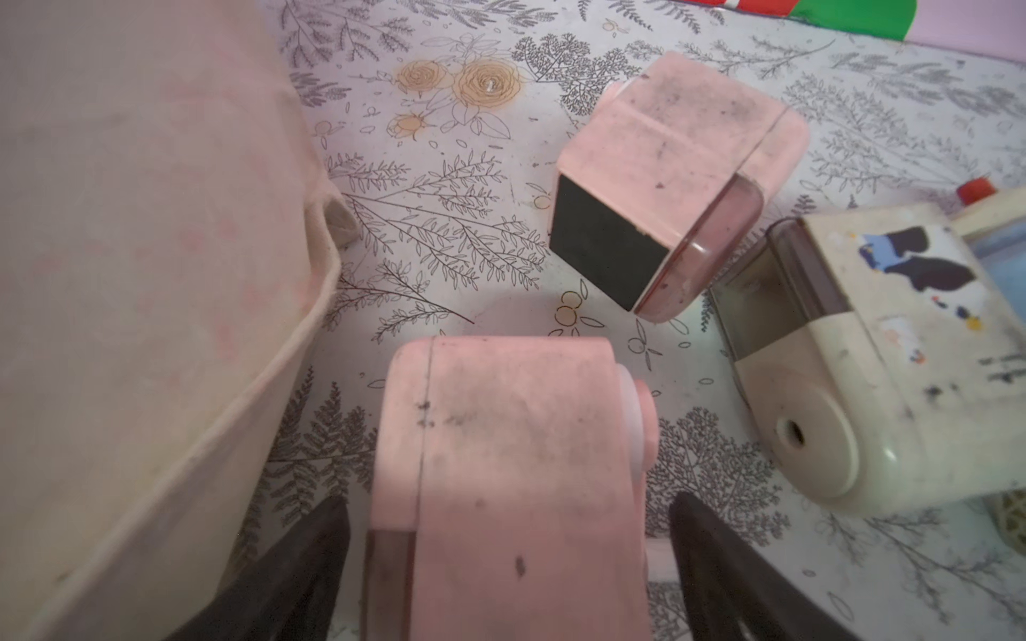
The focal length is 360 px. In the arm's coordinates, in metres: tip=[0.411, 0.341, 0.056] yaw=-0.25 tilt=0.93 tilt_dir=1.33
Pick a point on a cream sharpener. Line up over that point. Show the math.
Cream sharpener: pixel (833, 389)
Going straight down, the gripper lands at: (509, 520)
Error right in the picture ≈ 0.094 m
Error up in the picture ≈ 0.032 m
Picture right, in the arm's axes = (cos(yaw), sin(yaw)) = (cos(-0.25), sin(-0.25)) = (0.969, -0.247)
Picture up, in the arm's axes = (-sin(yaw), cos(yaw)) = (0.247, 0.969)
Move = error right × picture right + error up × picture up = 0.094 × (0.969, -0.247) + 0.032 × (0.247, 0.969) = (0.099, 0.008) m
New position = tip + move = (0.411, 0.341) + (0.099, 0.008) = (0.510, 0.349) m
Length of the move = √(0.099² + 0.008²) = 0.099 m
Lined up to begin with (within 0.02 m)? 0.099 ≥ 0.02, so no
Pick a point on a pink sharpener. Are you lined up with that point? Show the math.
Pink sharpener: pixel (511, 444)
Going straight down, the gripper lands at: (509, 520)
Error right in the picture ≈ 0.001 m
Error up in the picture ≈ 0.016 m
Picture right, in the arm's axes = (cos(yaw), sin(yaw)) = (cos(-0.25), sin(-0.25)) = (0.969, -0.247)
Picture up, in the arm's axes = (-sin(yaw), cos(yaw)) = (0.247, 0.969)
Move = error right × picture right + error up × picture up = 0.001 × (0.969, -0.247) + 0.016 × (0.247, 0.969) = (0.005, 0.015) m
New position = tip + move = (0.411, 0.341) + (0.005, 0.015) = (0.416, 0.356) m
Length of the move = √(0.005² + 0.015²) = 0.016 m
Lined up (within 0.02 m)? 0.016 < 0.02, so yes
